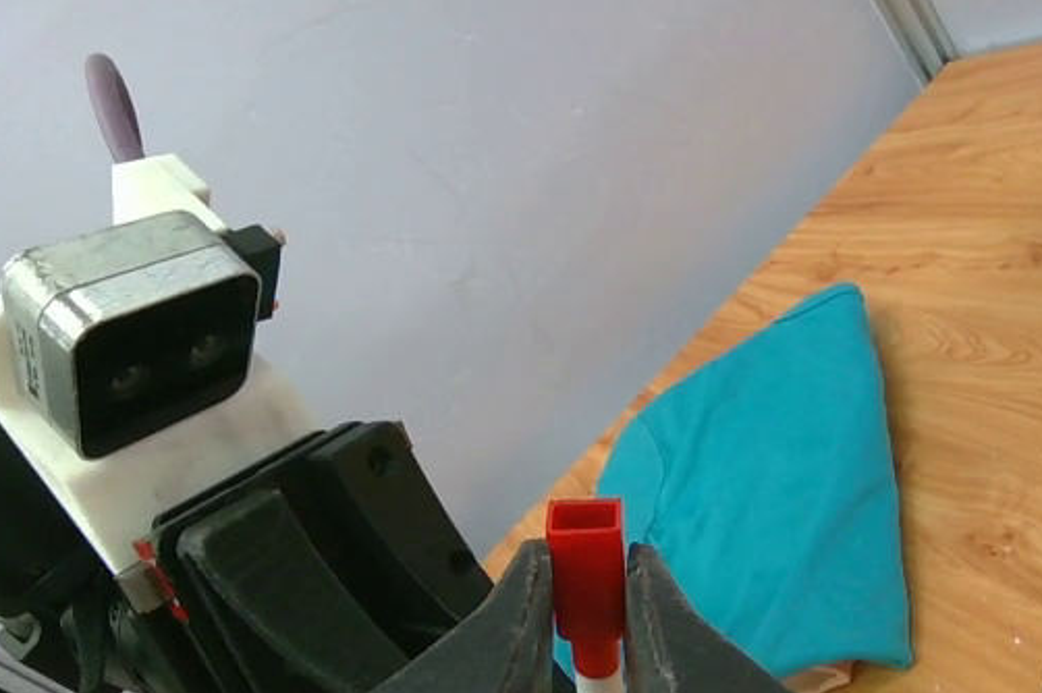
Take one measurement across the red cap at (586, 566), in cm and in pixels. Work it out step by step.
True size ≈ 3.3 cm
Edges: (583, 501), (592, 677)
Apparent size = √((592 − 583)² + (677 − 501)²) = 176 px
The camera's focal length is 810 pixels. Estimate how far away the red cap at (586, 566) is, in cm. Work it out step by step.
Depth = focal length × true size ÷ apparent size = 810 × 3.3 ÷ 176 = 15.2 cm
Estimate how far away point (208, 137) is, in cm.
62.7
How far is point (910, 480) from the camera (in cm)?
45.4
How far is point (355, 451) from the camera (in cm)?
19.1
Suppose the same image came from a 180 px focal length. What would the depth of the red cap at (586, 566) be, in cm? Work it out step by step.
Depth = focal length × true size ÷ apparent size = 180 × 3.3 ÷ 176 = 3.4 cm
